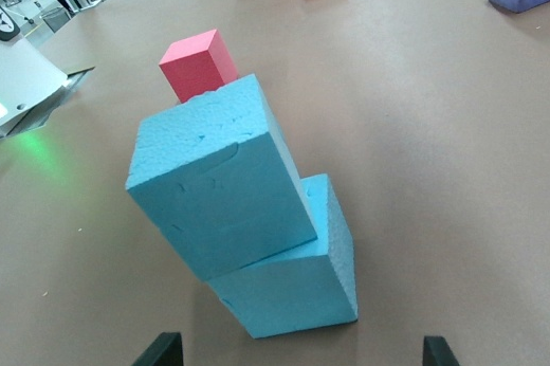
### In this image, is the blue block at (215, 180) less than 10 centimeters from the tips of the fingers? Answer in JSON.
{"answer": true}

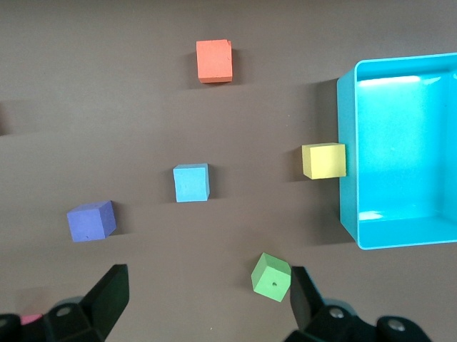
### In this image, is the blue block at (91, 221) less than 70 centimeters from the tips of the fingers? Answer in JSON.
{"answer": true}

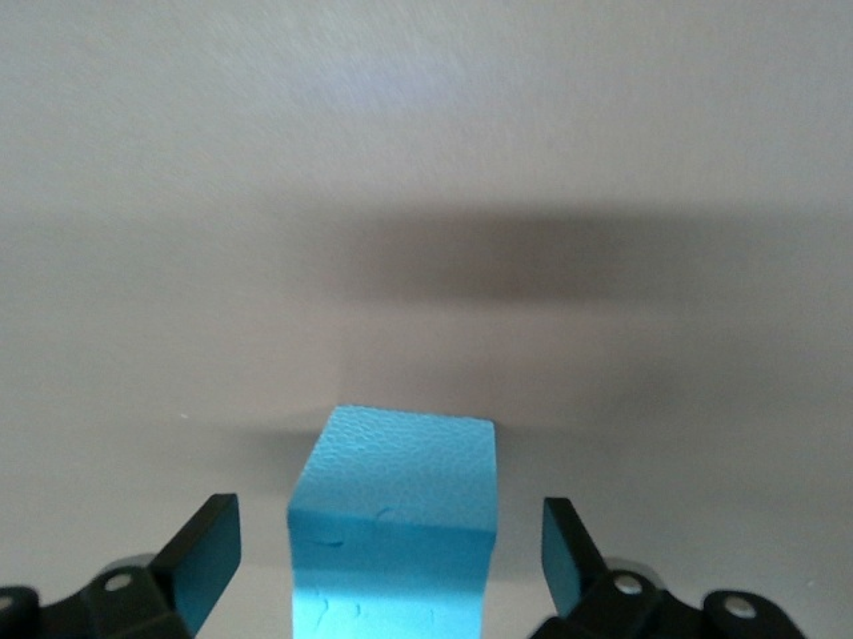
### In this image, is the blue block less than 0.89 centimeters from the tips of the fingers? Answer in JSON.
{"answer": false}

